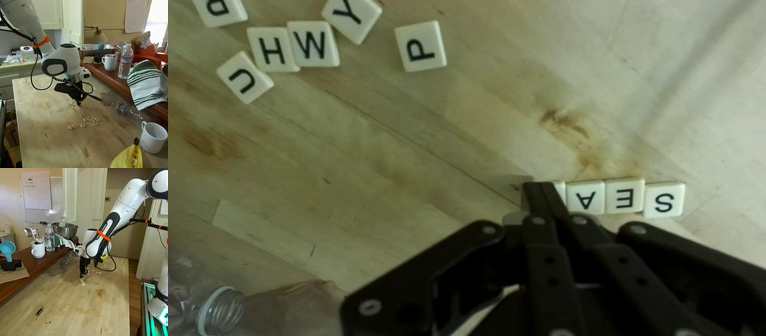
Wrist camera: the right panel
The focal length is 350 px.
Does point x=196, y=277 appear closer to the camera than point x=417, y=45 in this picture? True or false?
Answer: false
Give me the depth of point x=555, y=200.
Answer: 14.5 centimeters
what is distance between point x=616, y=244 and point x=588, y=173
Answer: 7.7 centimeters
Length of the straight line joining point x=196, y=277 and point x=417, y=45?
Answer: 21.6 centimeters
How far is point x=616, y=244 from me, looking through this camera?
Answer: 10.3 centimeters
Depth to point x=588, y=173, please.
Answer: 17.6 centimeters
